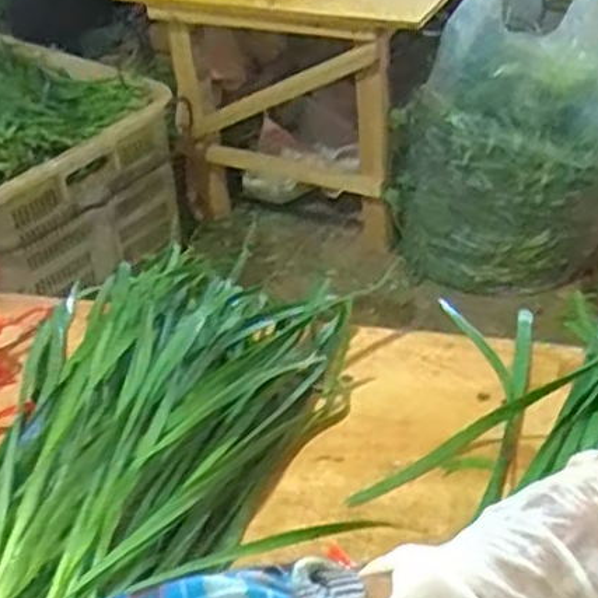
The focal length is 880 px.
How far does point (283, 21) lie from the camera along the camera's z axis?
146.7 centimetres

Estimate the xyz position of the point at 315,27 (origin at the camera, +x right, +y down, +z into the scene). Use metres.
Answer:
(0.028, -0.446, 1.444)

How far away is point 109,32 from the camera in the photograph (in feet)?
6.94

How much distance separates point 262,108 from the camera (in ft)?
5.34

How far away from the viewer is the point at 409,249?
5.524ft

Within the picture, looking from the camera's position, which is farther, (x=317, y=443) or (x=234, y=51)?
(x=234, y=51)

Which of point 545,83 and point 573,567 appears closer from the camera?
point 573,567

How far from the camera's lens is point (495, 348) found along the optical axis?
0.61 metres

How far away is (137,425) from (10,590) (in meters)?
0.12

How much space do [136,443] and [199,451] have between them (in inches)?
1.43

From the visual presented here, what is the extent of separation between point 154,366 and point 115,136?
101.8 centimetres

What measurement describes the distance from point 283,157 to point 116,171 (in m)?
0.37

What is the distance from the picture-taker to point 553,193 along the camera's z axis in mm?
1462

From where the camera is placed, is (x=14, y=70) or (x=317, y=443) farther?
(x=14, y=70)

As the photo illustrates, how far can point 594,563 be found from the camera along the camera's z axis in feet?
1.06

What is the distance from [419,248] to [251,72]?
20.67 inches

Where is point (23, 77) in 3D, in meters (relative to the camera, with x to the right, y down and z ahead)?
(-0.563, -0.452, 1.814)

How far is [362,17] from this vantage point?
1.39 m

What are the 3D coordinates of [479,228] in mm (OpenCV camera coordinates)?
(322, -125, 1555)

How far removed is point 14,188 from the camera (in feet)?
4.60

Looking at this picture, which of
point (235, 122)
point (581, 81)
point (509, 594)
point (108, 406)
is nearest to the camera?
point (509, 594)

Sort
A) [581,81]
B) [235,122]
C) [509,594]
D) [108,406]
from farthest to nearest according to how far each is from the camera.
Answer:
[235,122]
[581,81]
[108,406]
[509,594]

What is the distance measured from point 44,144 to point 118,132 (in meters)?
0.13
